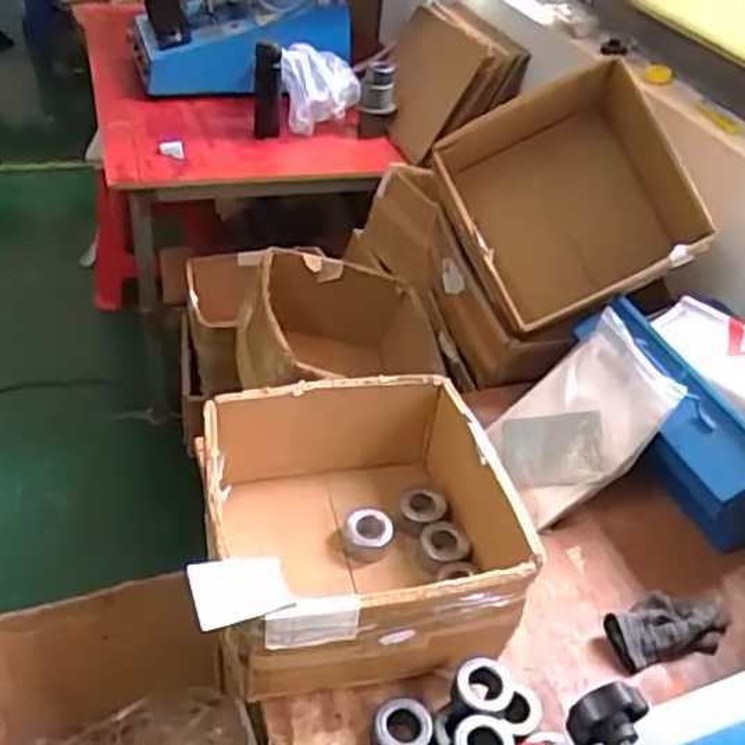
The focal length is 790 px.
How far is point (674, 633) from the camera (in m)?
0.963
